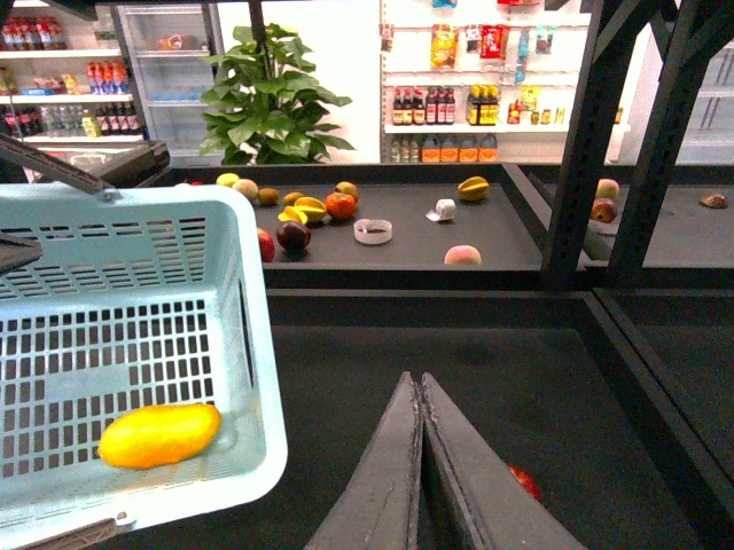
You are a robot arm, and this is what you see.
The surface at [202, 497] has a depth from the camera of 35.5 cm.
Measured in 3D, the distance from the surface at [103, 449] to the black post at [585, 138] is 77.7 cm.
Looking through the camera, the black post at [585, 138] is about 71.7 cm away.
